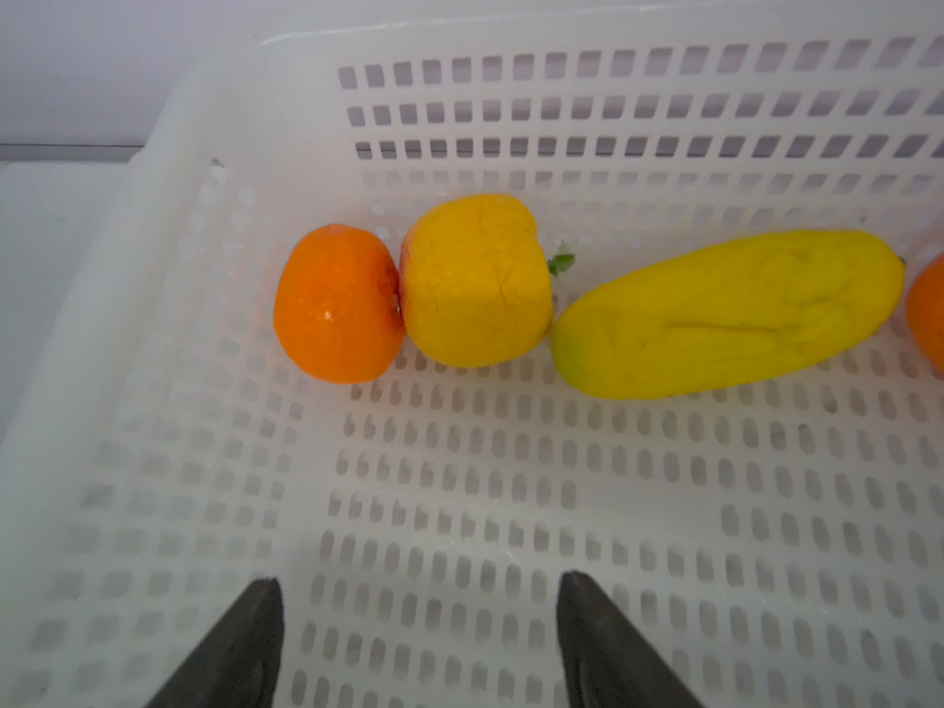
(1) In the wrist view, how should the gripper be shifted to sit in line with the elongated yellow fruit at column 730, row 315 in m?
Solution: right: 0.105 / up: 0.026
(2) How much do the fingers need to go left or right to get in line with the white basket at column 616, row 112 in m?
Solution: right: 0.074
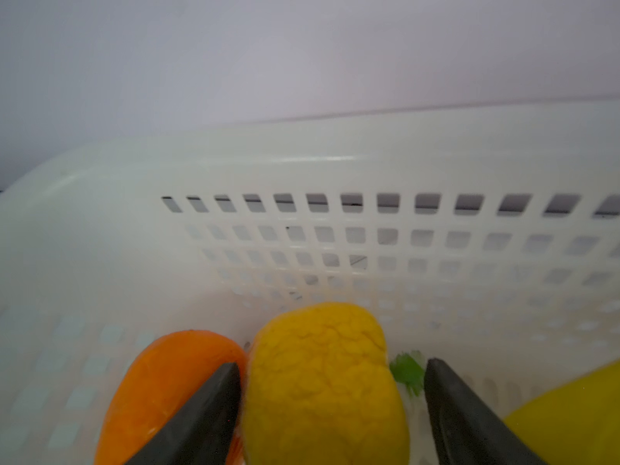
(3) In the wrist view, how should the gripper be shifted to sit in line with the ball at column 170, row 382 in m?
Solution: left: 0.054 / down: 0.000
